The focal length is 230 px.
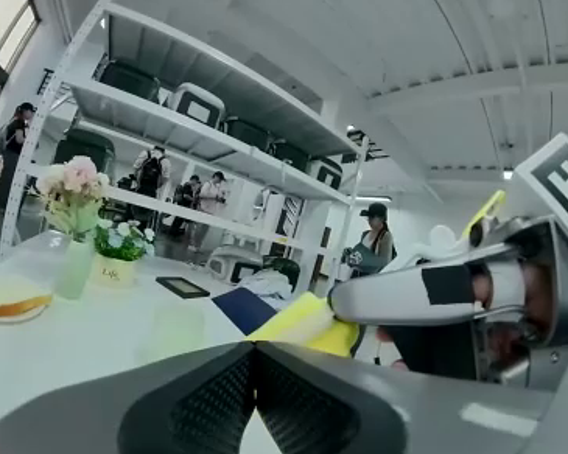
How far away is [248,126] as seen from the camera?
4.346 ft

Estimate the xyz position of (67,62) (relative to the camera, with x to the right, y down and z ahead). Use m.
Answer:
(-0.893, -0.713, 0.629)

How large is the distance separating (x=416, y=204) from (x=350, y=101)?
3401 millimetres

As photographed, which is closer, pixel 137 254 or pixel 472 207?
pixel 137 254

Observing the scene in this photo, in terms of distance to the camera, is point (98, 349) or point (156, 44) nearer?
point (98, 349)

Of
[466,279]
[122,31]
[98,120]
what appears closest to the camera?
[466,279]

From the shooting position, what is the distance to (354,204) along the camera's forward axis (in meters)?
1.850

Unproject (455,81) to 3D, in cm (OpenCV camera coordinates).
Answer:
(167.6, -139.2, 181.9)

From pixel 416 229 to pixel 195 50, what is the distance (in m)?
5.176

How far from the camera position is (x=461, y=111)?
225.1 cm

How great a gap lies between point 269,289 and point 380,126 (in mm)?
2624

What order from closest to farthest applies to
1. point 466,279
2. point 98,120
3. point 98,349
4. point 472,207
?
point 466,279
point 98,349
point 98,120
point 472,207

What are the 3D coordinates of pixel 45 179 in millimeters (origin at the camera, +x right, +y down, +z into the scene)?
(-474, -100, 331)

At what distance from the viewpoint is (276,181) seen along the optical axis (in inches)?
69.25

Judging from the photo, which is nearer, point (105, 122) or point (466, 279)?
point (466, 279)

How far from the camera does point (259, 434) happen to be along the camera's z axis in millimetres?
240

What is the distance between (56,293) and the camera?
36.1cm

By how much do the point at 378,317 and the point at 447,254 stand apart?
91mm

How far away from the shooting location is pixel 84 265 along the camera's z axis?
39.3cm

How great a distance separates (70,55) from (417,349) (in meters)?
1.370

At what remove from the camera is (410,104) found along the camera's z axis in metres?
2.271

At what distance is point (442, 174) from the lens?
12.089 feet

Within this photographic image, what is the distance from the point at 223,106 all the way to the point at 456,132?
3.050 metres
